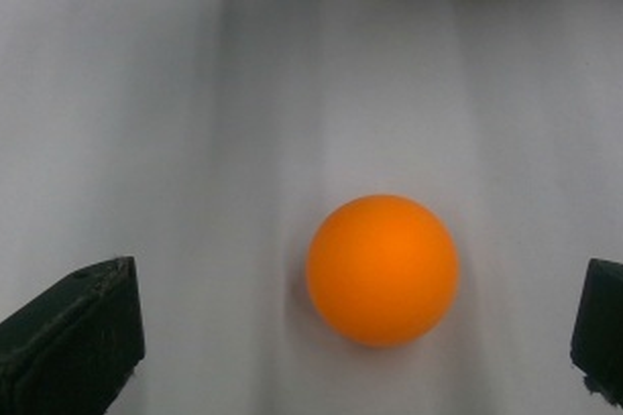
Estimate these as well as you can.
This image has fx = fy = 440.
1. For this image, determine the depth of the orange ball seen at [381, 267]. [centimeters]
The orange ball seen at [381, 267] sits about 10.4 cm away.
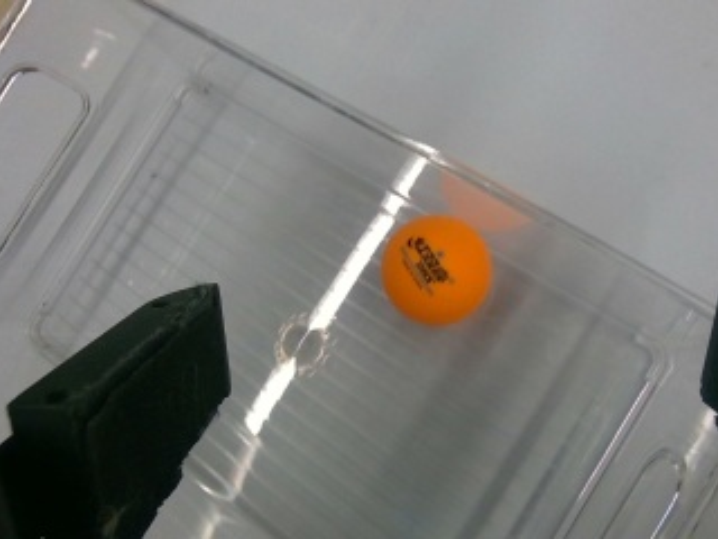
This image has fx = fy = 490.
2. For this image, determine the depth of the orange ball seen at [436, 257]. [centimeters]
The orange ball seen at [436, 257] sits about 16.4 cm away.
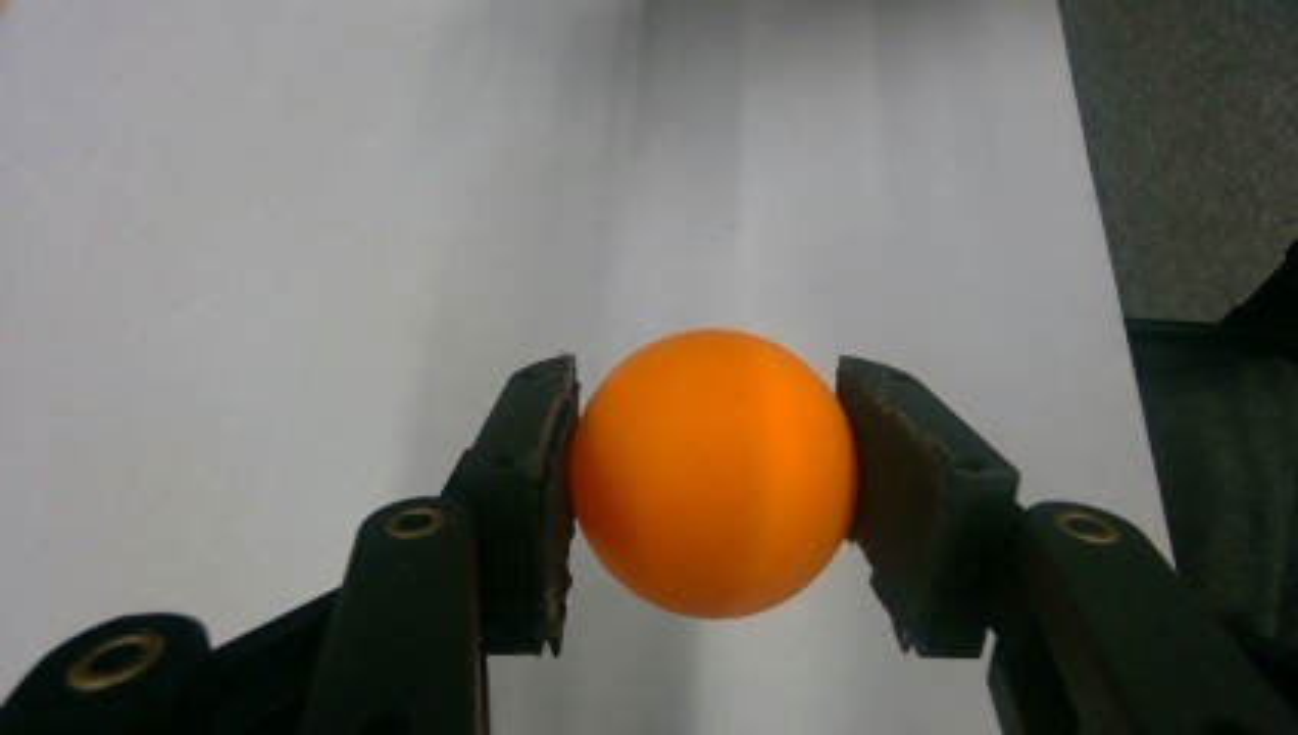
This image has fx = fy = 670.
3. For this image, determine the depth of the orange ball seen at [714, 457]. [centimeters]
The orange ball seen at [714, 457] sits about 8.0 cm away.
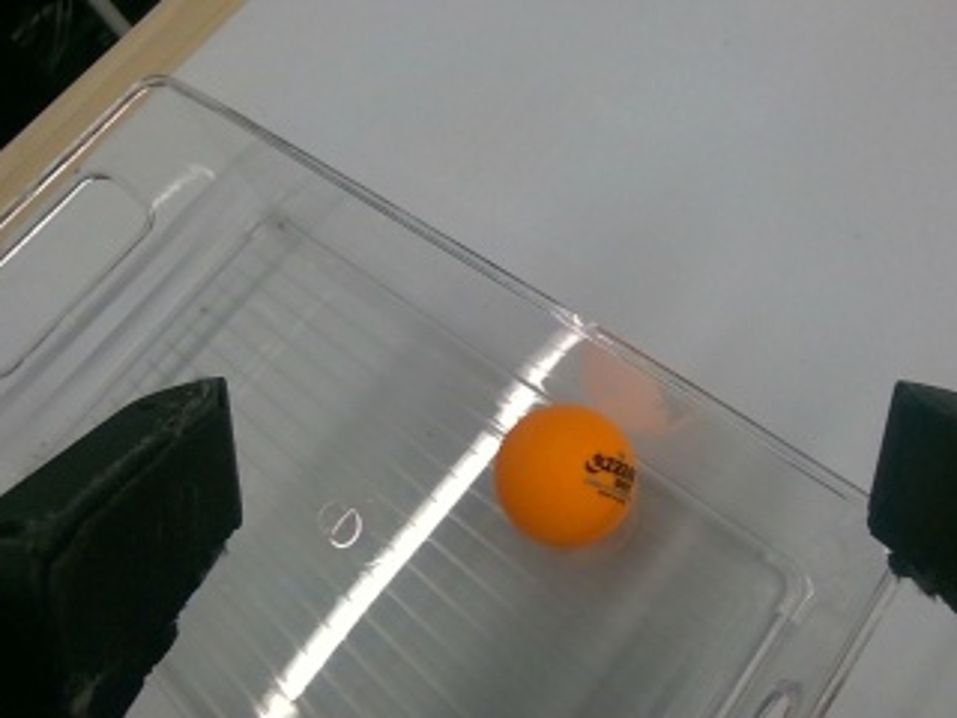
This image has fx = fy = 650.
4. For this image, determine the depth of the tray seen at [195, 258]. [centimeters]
The tray seen at [195, 258] sits about 28.6 cm away.
